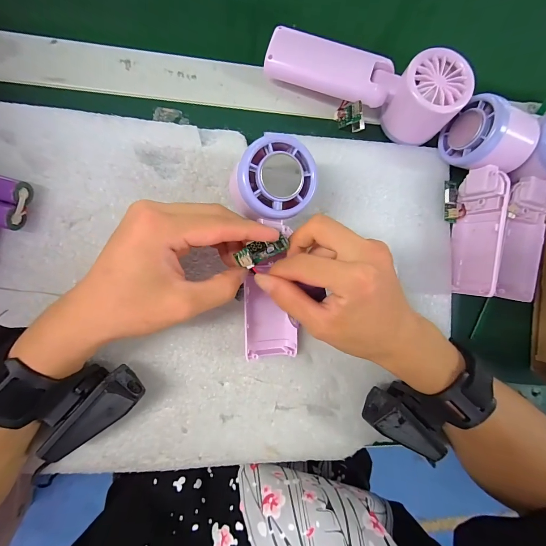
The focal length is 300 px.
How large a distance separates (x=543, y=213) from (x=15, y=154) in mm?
454

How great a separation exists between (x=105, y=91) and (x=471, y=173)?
32.8 cm

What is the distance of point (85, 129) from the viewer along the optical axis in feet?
0.778

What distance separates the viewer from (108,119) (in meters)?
0.241

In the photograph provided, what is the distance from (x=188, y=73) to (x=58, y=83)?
0.351 feet

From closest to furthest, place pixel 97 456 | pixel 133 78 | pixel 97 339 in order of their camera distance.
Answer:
pixel 97 339
pixel 97 456
pixel 133 78

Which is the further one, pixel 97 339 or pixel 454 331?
pixel 454 331

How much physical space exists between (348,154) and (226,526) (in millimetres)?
316

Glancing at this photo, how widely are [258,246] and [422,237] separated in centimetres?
16.7

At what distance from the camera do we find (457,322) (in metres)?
0.280

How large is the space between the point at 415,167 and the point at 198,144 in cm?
19.8

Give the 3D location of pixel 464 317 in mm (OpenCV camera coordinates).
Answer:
(183, 43, 285)

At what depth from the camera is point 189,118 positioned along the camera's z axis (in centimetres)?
26.2

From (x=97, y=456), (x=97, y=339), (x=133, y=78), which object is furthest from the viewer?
(x=133, y=78)

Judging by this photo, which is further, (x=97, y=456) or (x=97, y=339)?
(x=97, y=456)

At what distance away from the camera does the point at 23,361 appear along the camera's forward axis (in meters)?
0.173

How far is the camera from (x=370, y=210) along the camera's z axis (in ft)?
0.889

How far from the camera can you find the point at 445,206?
0.904ft

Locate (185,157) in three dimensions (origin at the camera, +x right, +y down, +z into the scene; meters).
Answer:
(-0.073, -0.097, 0.251)

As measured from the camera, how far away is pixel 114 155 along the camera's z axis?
0.241 metres

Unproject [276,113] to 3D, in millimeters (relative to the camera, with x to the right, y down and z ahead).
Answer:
(3, -147, 275)

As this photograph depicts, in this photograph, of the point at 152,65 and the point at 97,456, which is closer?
the point at 97,456

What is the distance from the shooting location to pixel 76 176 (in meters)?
0.236
